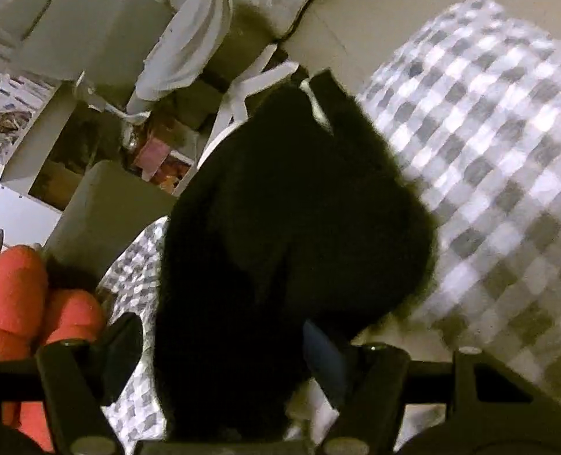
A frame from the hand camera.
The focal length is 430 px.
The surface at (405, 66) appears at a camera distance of 318mm.
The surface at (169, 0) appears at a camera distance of 1489mm.
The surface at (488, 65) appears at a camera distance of 249mm.
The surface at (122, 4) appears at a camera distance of 1360mm.
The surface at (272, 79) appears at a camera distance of 1390mm.
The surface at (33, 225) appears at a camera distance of 1137mm.
